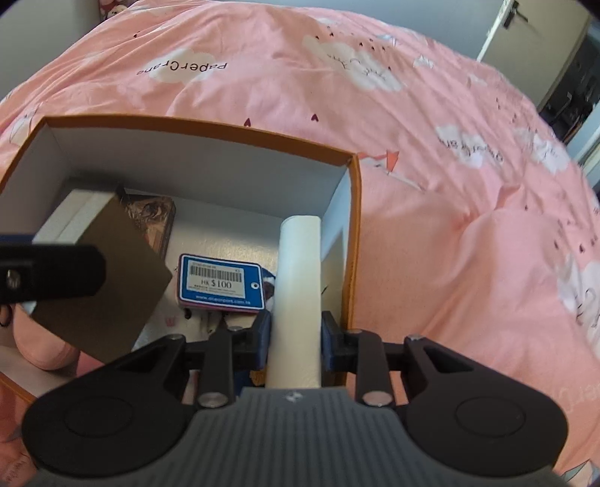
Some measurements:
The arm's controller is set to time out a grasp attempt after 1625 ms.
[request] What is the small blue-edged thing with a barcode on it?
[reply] It is a price tag or label showing HK $100.
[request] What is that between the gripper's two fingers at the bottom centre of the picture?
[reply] It is a smooth, off-white cylinder standing in the box.
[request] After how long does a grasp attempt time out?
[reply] A grasp attempt times out after 1625 ms.
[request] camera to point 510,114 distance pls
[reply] I'd estimate 0.554 m.
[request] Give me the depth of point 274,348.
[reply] Estimated at 0.117 m.
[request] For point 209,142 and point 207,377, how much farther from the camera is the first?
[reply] Looks like 0.132 m.
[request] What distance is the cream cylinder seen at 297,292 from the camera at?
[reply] About 0.128 m.
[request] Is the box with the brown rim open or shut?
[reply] Open at the top.
